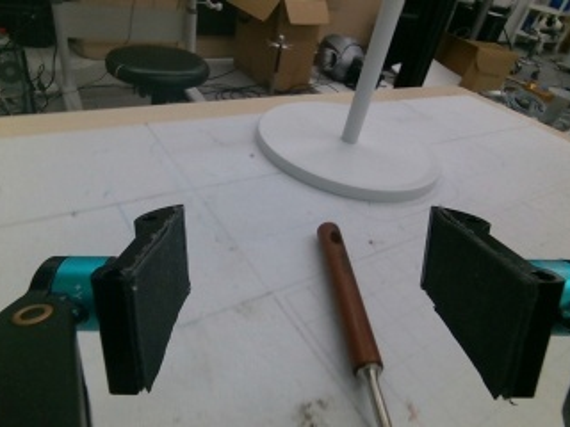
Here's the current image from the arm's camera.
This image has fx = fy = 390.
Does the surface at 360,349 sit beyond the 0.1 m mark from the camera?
Yes

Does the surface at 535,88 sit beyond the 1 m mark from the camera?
Yes

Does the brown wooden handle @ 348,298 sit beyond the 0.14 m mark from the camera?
Yes

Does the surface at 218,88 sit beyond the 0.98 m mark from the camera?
Yes

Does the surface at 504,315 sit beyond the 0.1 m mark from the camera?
No

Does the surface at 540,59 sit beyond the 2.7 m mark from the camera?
Yes

